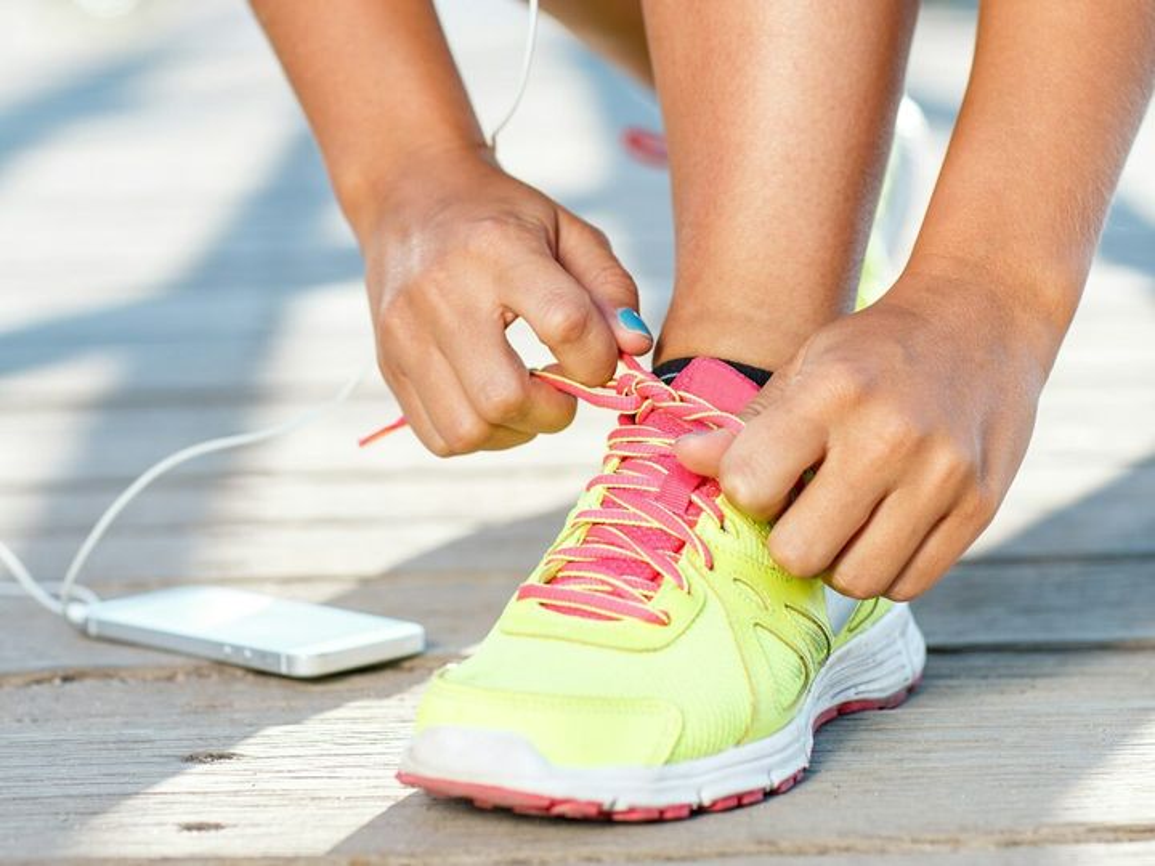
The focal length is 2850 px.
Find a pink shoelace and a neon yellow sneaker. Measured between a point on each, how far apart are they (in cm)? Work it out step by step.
Pink shoelace: at (632, 502), depth ≈ 94.3 cm
Neon yellow sneaker: at (658, 643), depth ≈ 90.2 cm
Offset across the image ≈ 4.4 cm
Depth offset = 94.3 - 90.2 = 4.1 cm
Distance = √(offset across the image² + depth offset²) = √(4.4² + 4.1²) = 6.0 cm
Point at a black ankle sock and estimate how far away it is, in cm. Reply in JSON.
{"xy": [738, 366], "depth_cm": 96.5}
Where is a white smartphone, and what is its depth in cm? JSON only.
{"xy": [254, 629], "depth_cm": 108.4}
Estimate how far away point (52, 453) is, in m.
1.46
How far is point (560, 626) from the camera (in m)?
0.91
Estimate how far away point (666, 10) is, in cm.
102.2
